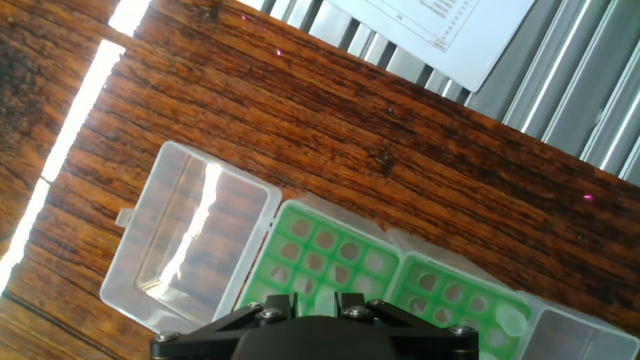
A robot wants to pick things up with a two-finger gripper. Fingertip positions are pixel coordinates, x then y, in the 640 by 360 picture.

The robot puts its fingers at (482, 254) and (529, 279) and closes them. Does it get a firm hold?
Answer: No

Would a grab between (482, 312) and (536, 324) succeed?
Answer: Yes

